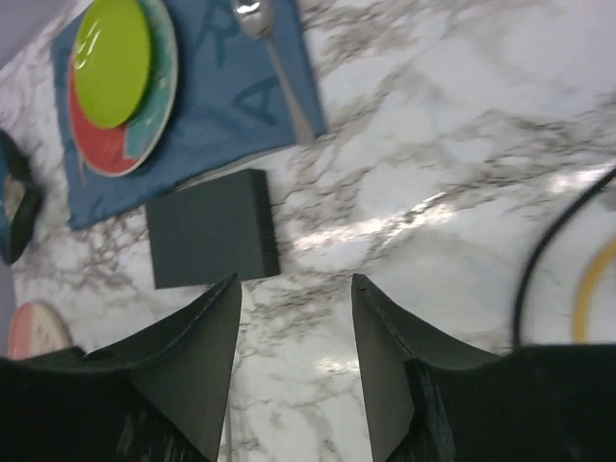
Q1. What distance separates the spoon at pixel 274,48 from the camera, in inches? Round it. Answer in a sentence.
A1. The distance between the lens and the spoon at pixel 274,48 is 13 inches.

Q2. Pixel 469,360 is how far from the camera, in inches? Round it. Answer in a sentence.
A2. From the lens, pixel 469,360 is about 3 inches away.

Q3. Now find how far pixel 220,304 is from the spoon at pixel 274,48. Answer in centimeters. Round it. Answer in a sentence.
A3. The real-world distance between the spoon at pixel 274,48 and pixel 220,304 is approximately 29 centimeters.

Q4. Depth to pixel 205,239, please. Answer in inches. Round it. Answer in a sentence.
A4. Pixel 205,239 has a depth from the camera of 15 inches.

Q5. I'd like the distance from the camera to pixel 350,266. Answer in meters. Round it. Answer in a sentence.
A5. From the lens, pixel 350,266 is about 0.32 meters away.

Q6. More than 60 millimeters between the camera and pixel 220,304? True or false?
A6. true

